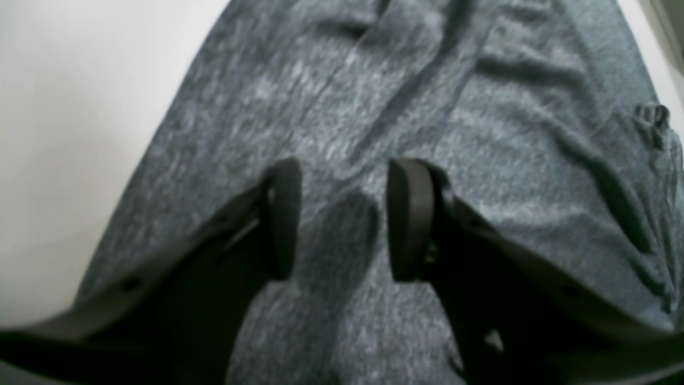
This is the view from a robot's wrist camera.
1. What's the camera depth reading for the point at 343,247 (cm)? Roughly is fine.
Around 13 cm.
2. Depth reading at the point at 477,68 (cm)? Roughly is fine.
About 17 cm.
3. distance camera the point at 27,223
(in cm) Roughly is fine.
The camera is 9 cm from the point at 27,223.
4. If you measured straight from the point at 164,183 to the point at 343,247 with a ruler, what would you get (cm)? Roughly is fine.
Around 7 cm.
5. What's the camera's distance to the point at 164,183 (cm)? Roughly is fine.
10 cm.
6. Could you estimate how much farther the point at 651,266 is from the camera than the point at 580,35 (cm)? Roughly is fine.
That's about 5 cm.
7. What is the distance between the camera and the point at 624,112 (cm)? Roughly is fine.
That's 25 cm.
